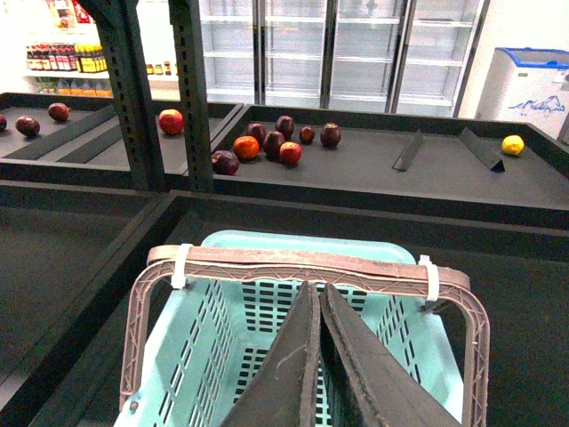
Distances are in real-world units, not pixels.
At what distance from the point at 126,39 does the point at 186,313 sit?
2.037 feet

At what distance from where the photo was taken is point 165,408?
33.1 centimetres

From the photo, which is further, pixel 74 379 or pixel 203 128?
pixel 203 128

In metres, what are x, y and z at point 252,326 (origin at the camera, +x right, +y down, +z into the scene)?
(-0.051, 0.172, 0.561)

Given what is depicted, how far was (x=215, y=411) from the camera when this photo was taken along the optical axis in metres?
0.46

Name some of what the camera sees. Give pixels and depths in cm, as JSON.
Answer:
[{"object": "basket", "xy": [268, 311], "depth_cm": 54.3}, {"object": "handles", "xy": [302, 263], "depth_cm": 27.6}]

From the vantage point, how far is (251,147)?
1.23 m

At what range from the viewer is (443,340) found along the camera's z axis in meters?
0.34

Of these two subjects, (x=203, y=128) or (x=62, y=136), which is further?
(x=62, y=136)

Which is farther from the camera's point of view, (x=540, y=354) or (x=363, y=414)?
(x=540, y=354)

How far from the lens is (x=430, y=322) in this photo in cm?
35.7

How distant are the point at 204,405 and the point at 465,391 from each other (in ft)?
0.98

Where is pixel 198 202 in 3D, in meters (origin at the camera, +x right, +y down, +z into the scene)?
(-0.205, -0.036, 0.852)

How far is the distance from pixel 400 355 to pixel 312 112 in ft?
4.22

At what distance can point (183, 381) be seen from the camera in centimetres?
37.4

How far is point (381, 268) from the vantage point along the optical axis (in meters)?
0.28

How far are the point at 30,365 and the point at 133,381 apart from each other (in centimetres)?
27.7

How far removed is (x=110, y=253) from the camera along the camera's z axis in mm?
665
